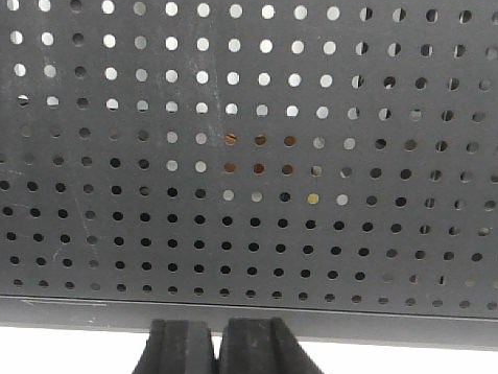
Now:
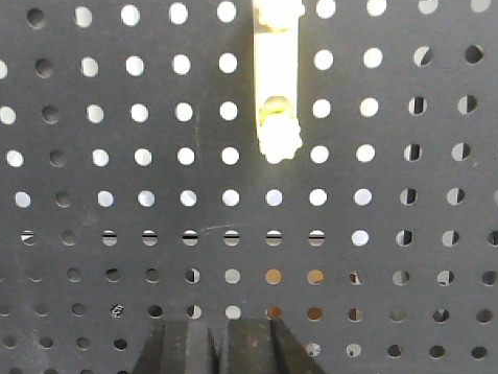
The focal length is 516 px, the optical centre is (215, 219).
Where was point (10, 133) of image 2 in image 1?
out of view
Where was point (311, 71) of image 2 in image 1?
out of view
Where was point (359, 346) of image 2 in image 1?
[308, 8]
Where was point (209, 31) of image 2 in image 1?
out of view
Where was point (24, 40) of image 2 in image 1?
out of view
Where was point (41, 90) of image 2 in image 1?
out of view
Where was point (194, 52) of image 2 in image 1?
out of view
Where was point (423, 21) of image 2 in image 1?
out of view
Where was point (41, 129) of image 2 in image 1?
out of view
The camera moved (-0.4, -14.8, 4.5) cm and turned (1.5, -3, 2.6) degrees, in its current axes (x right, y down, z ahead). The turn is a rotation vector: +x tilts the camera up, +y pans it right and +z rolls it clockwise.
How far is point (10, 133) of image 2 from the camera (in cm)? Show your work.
Match in image 1: out of view, so can't triangulate
Depth ≈ 19.2 cm
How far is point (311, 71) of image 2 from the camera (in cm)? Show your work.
Match in image 1: out of view, so can't triangulate
Depth ≈ 17.7 cm
